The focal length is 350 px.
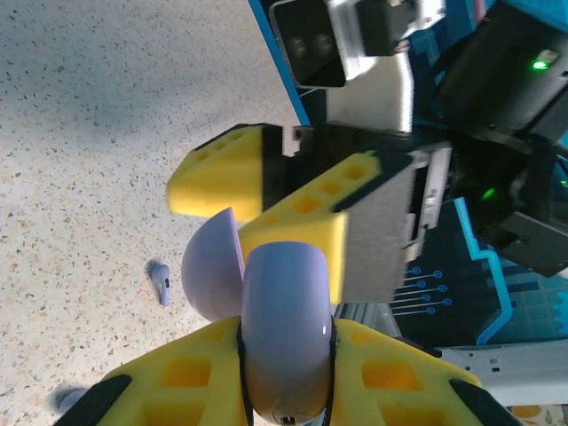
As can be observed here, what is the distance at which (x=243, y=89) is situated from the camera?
1.560ft

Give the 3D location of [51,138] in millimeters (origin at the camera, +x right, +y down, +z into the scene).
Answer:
(-160, -51, 235)

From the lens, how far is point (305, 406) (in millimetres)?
71

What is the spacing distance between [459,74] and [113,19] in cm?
29.3

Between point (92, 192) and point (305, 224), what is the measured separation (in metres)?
0.20

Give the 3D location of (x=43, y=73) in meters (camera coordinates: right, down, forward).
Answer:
(-0.170, -0.099, 0.242)

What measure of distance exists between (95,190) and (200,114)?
0.16 meters

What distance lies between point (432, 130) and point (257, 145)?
0.11m

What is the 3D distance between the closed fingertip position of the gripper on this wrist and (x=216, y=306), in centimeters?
2.8

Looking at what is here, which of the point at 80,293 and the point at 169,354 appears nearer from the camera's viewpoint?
the point at 169,354

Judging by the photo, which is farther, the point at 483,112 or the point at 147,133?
the point at 147,133

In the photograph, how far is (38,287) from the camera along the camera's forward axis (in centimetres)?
20.7

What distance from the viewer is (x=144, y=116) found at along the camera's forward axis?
31.1 centimetres

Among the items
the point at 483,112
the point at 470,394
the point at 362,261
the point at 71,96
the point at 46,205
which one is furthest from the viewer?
the point at 71,96

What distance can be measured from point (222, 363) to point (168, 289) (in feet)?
0.74

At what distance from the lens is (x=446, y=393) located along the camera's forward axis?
62 mm

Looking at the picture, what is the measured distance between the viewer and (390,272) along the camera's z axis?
0.443ft

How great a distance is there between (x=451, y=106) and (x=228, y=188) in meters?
0.14

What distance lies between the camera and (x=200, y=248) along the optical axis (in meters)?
0.11

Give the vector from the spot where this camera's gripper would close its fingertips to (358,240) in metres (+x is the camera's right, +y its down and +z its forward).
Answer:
(0.025, -0.024, 0.027)

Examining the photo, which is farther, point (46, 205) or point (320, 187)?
point (46, 205)

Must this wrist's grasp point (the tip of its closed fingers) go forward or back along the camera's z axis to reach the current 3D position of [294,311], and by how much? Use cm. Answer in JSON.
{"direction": "back", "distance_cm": 2.3}

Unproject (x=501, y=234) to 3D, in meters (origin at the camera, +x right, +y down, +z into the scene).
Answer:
(0.136, 0.014, 0.214)

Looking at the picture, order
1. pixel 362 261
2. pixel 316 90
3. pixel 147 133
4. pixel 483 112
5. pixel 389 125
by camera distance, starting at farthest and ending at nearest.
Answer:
pixel 316 90 > pixel 147 133 > pixel 483 112 > pixel 389 125 > pixel 362 261

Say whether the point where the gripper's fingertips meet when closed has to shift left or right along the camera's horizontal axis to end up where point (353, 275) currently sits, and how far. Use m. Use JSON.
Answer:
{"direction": "right", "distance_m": 0.024}

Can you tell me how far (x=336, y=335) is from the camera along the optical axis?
0.08 metres

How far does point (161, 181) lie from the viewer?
12.24 inches
